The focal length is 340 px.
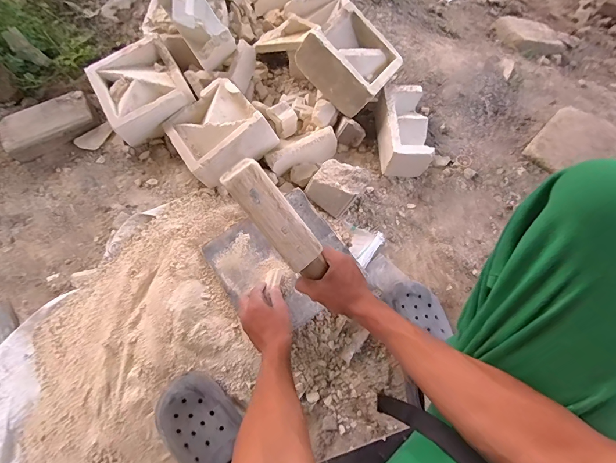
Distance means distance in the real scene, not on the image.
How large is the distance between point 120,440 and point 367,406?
0.433 metres

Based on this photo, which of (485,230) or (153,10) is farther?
(153,10)

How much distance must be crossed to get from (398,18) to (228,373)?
3.579ft

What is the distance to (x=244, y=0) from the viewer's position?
980 millimetres

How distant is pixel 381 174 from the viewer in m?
0.839

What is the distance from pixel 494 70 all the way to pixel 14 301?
1336 millimetres

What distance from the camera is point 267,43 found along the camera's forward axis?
3.026ft

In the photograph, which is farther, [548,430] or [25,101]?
[25,101]

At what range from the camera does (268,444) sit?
30.9 cm

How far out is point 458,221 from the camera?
2.594 ft

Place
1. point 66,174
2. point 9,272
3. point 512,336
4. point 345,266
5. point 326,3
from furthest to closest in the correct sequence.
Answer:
point 326,3
point 66,174
point 9,272
point 345,266
point 512,336

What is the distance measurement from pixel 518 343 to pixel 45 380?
0.781 m

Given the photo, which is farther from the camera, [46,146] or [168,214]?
[46,146]

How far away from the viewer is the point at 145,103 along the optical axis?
2.602 ft

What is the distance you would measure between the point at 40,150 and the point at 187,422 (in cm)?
74.4

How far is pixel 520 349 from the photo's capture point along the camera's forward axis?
1.148ft

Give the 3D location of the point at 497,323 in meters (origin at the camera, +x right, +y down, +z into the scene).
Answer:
(0.207, 0.100, 0.368)

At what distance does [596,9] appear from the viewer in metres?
1.351

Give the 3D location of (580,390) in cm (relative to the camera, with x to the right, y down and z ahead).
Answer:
(25.8, 15.0, 32.0)

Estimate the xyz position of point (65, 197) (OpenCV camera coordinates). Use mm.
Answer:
(-567, -79, 790)

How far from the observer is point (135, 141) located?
0.814m

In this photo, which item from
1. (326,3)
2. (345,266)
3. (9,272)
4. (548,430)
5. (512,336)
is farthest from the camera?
(326,3)

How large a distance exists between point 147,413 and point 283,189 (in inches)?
19.87
